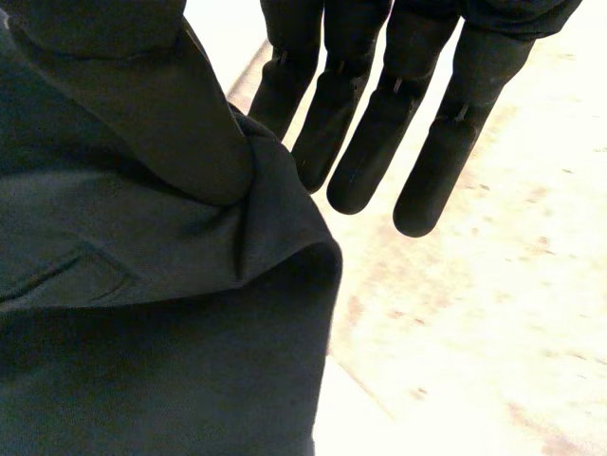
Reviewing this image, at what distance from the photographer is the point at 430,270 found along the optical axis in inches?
26.62

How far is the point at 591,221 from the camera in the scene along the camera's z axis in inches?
22.94

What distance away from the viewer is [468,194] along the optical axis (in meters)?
0.672

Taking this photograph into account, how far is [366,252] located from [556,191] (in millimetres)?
336

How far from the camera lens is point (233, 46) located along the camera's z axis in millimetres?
943

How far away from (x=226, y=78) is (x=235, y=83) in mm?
27

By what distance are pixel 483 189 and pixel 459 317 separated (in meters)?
0.230

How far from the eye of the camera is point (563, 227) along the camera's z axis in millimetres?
598

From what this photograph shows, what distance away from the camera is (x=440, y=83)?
0.731 m

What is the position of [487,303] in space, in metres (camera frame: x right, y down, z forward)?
(0.316, 0.132, 0.625)

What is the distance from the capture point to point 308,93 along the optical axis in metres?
0.866

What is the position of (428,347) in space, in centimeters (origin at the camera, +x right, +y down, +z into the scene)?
(22.5, 21.4, 65.3)

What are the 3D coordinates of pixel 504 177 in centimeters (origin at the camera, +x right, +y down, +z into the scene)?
(35.7, -8.4, 65.1)

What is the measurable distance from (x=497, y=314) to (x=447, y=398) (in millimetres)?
164

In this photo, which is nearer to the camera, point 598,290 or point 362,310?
point 598,290

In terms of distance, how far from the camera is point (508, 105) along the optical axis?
66.9cm

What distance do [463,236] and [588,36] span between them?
39.9 centimetres

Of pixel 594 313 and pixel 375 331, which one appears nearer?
pixel 594 313

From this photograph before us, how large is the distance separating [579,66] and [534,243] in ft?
1.030

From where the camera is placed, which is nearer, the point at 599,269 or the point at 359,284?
the point at 599,269

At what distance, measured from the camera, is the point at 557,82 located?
0.642 metres
